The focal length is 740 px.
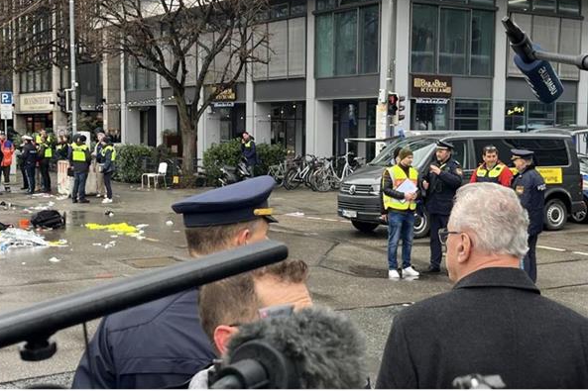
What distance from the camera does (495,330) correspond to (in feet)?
7.08

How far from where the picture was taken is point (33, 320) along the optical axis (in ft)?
3.45

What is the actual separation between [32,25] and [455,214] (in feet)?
134

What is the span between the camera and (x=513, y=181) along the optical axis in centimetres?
989

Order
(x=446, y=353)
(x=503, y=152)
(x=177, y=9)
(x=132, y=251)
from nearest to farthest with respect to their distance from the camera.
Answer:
(x=446, y=353) → (x=132, y=251) → (x=503, y=152) → (x=177, y=9)

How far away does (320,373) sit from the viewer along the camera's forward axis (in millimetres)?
1106

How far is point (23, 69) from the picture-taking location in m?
41.2

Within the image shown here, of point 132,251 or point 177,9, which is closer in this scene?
point 132,251

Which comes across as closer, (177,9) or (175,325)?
(175,325)

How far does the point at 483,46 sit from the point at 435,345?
1061 inches

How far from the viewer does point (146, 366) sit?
240 centimetres

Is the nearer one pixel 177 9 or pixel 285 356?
pixel 285 356

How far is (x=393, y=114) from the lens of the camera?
21.6m

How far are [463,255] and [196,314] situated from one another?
93cm

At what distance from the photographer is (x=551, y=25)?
28620 mm

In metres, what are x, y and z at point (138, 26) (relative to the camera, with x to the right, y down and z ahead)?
(-4.90, -5.35, 23.41)

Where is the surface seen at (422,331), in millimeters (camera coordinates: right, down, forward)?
(383, 403, 2204)

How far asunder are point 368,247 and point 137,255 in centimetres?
385

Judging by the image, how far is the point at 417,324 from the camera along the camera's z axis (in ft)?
7.30

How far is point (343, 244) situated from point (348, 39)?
16.2 meters

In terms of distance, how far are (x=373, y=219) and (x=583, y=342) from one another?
11706mm

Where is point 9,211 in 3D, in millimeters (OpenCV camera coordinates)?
(-6896, 380, 18238)

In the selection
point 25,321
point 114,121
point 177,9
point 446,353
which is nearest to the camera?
point 25,321
